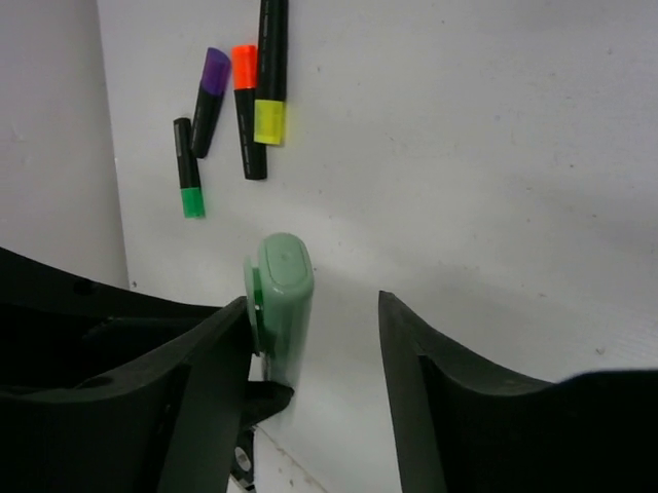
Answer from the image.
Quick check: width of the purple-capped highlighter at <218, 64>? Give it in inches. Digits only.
0.9
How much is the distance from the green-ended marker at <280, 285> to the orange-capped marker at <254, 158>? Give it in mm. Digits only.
248
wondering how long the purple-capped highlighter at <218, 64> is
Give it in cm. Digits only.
10.5
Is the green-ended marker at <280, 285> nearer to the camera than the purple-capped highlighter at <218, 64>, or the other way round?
green-ended marker
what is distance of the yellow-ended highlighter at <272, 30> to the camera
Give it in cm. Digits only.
28.7
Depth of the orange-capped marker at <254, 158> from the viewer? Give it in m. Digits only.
0.335
